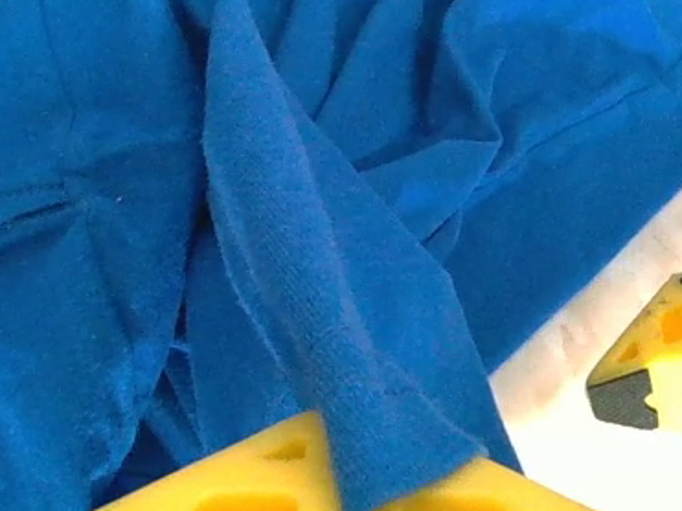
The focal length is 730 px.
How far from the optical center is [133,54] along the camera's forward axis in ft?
0.56

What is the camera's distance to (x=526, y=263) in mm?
273

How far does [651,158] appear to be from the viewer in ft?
1.04

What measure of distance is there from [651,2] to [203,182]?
26.3 centimetres

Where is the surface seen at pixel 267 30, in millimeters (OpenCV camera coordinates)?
(-25, -78, 244)

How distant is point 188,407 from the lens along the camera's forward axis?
7.25 inches

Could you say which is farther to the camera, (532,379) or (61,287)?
(532,379)

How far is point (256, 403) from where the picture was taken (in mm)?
161

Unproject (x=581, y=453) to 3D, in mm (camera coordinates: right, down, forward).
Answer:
(86, 70, 265)

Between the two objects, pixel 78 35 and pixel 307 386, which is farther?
pixel 78 35

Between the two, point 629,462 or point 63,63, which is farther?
point 629,462

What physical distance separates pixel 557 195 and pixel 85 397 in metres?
0.20

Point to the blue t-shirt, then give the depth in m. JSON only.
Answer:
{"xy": [320, 21], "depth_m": 0.249}

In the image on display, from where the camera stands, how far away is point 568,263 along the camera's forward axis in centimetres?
28.2

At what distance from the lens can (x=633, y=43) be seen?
0.33m

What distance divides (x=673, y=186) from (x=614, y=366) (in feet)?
0.56

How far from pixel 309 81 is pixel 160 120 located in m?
0.08

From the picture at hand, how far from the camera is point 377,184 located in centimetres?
23.5
